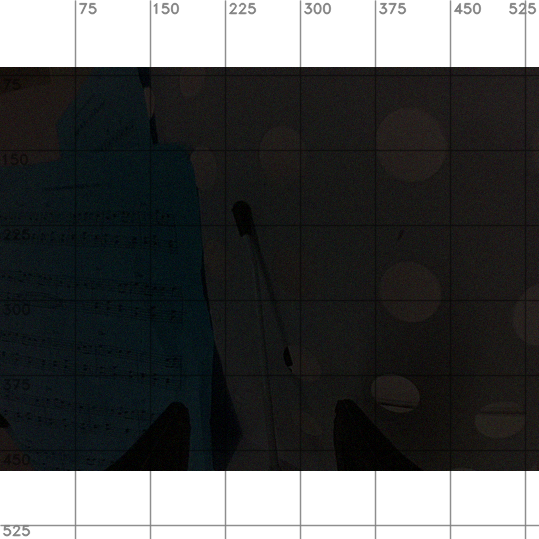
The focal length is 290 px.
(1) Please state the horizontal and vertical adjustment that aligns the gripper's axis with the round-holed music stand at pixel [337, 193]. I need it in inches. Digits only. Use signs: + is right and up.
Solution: [0.9, 2.8]
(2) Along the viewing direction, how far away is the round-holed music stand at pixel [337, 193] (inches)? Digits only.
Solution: 3.2
